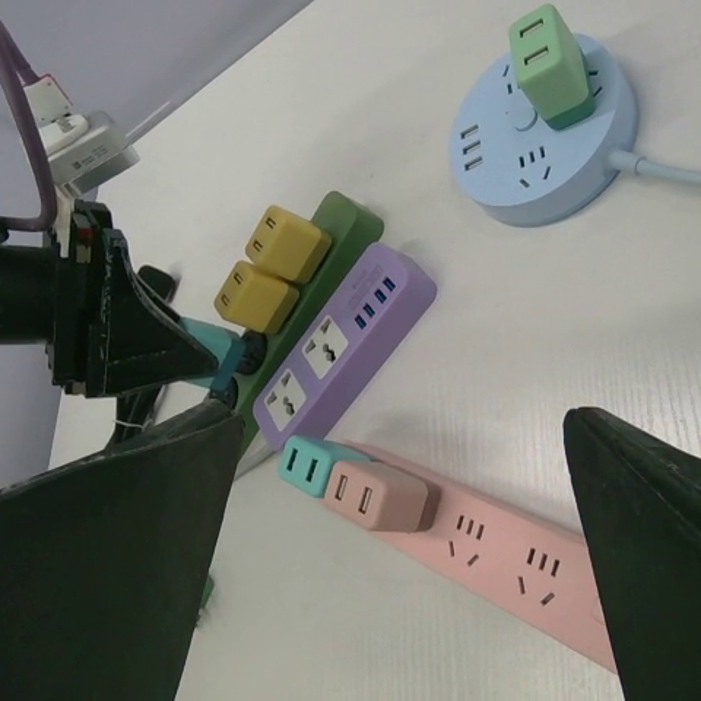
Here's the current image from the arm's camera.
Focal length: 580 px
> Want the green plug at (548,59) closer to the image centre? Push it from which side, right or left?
Right.
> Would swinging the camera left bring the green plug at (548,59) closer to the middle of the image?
No.
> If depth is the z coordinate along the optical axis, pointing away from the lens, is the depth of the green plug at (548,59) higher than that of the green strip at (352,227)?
No.
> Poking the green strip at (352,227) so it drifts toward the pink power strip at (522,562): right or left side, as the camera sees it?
Left.
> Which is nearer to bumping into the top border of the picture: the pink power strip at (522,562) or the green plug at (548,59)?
The green plug.
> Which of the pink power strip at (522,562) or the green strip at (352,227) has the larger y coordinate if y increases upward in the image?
The green strip.
